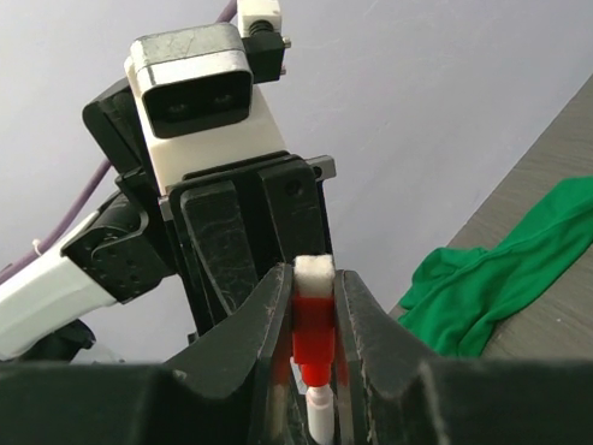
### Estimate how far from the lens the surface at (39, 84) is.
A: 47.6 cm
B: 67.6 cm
B

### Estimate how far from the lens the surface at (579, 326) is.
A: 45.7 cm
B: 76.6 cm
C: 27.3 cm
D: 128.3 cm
A

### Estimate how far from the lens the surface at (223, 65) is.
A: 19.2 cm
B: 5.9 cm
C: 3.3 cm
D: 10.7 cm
A

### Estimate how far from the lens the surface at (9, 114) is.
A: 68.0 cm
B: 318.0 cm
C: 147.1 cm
A

